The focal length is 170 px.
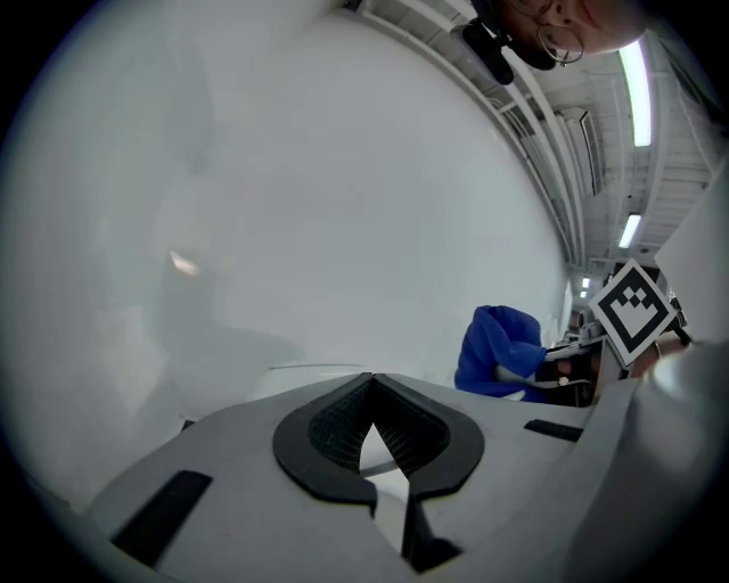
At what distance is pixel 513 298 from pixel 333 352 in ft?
5.116

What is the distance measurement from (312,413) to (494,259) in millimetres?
1349

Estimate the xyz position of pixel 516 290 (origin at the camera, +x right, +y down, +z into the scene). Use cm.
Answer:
(133.8, -0.6, 127.4)

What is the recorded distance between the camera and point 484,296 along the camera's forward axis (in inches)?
40.62

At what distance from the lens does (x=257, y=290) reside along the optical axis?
50.3cm

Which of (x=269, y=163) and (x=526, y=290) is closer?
(x=269, y=163)

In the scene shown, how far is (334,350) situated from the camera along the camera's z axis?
64.2 cm

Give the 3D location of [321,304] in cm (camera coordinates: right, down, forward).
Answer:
(-16.6, 4.7, 60.0)

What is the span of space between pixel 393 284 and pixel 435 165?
25.03 inches

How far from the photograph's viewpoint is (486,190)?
2.968ft

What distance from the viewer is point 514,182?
107.8 cm

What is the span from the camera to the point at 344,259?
1.988 ft

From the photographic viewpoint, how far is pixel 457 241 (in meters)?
0.836

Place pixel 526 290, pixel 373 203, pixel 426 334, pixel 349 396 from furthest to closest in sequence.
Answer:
pixel 526 290 > pixel 426 334 > pixel 373 203 > pixel 349 396

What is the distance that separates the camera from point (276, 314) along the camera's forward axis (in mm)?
539

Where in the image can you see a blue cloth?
(497,349)

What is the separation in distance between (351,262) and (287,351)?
0.396 m

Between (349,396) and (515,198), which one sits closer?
(349,396)
